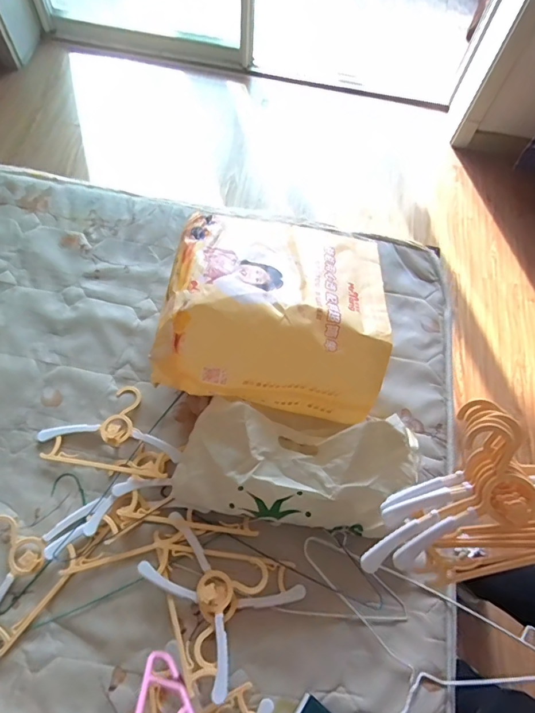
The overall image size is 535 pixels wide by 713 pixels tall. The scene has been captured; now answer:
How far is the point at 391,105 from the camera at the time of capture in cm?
180.4

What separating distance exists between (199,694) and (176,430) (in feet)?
1.336

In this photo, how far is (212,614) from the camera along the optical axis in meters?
0.687

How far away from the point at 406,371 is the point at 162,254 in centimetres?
57.4

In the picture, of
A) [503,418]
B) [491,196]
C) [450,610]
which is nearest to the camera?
[503,418]

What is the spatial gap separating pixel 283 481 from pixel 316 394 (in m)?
0.154

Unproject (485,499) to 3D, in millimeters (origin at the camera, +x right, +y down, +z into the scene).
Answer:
(241, 158, 494)

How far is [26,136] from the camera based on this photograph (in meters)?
1.692

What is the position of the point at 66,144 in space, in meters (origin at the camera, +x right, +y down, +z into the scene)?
(-0.758, -0.801, 1.684)

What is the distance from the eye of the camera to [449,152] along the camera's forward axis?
1.744 metres

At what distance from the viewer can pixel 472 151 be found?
1751mm

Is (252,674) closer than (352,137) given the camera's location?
Yes

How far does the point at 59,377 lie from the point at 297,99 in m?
1.510

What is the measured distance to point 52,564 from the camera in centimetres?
70.8

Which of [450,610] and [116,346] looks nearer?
[450,610]

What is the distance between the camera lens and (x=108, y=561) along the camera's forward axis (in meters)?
0.723

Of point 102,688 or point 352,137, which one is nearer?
point 102,688

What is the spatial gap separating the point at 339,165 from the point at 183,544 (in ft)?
4.863

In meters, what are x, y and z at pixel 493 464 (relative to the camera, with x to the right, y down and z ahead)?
(0.257, 0.123, 0.508)

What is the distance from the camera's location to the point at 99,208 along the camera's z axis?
1006 millimetres

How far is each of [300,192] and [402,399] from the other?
3.648 feet

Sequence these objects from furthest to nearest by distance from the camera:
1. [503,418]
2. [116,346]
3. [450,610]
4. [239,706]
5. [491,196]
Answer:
[491,196], [116,346], [450,610], [239,706], [503,418]

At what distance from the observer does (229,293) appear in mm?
706
